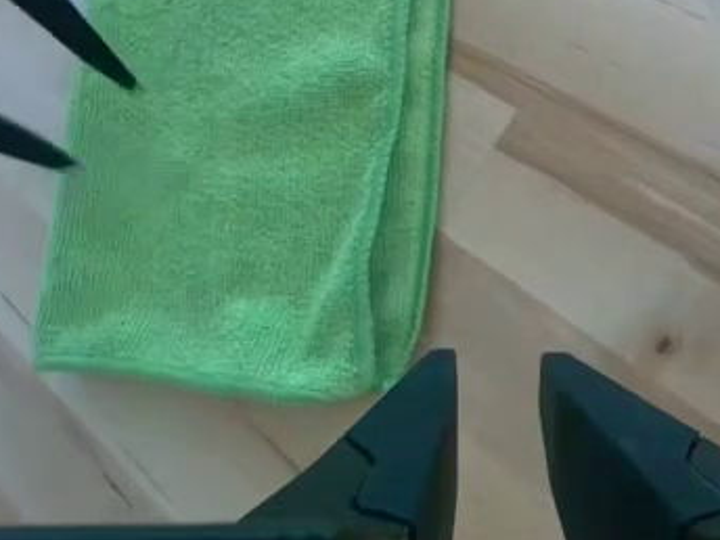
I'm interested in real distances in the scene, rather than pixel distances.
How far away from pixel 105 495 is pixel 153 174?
0.116 meters

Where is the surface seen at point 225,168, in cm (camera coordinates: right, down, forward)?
(-4.6, -3.6, 24.6)

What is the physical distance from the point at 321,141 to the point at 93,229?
9.9 centimetres

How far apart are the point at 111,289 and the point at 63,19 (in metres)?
0.104

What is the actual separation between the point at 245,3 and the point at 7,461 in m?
0.196

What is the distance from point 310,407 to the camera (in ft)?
0.723

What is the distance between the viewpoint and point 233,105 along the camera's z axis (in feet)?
0.814

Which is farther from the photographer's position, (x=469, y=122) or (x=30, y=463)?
(x=30, y=463)

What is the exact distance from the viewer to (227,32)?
25.4cm

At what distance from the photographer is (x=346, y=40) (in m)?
0.231

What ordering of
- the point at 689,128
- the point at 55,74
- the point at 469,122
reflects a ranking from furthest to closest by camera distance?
1. the point at 55,74
2. the point at 469,122
3. the point at 689,128

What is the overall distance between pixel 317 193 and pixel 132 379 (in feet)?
0.315

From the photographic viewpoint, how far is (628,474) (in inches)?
2.69

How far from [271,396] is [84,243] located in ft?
0.334

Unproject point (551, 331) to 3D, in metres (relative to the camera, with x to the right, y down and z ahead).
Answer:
(0.054, 0.017, 0.188)

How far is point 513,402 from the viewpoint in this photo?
0.190m

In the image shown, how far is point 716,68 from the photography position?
17.4 cm

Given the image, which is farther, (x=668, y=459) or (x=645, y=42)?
(x=645, y=42)

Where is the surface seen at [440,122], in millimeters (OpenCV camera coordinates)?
(26, -46, 211)

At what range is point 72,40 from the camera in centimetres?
19.1

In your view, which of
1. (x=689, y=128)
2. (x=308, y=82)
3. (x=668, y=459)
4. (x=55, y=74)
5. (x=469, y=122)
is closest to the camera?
(x=668, y=459)

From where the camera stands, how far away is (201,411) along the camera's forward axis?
24.0 centimetres
